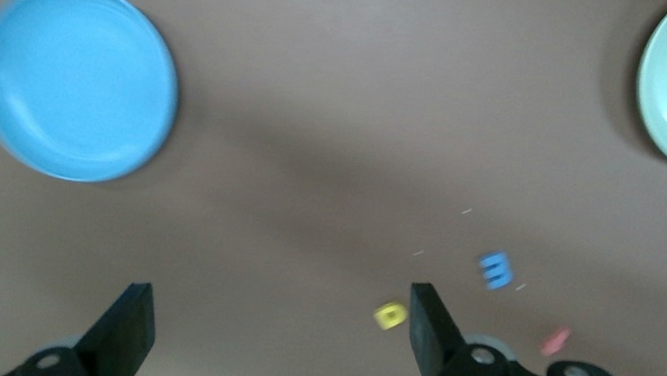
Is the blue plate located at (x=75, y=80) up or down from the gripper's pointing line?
up

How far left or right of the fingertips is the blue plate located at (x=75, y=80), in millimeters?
left: 233 millimeters

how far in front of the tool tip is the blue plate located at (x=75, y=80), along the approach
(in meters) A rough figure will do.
about 0.29 meters

